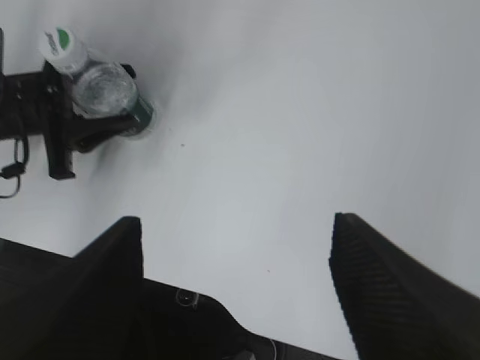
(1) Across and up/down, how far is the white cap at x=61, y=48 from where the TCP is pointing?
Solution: 14.3 cm to the left / 3.5 cm up.
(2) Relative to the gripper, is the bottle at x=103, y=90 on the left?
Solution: Yes.
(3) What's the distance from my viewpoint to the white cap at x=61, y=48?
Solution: About 30.9 cm.
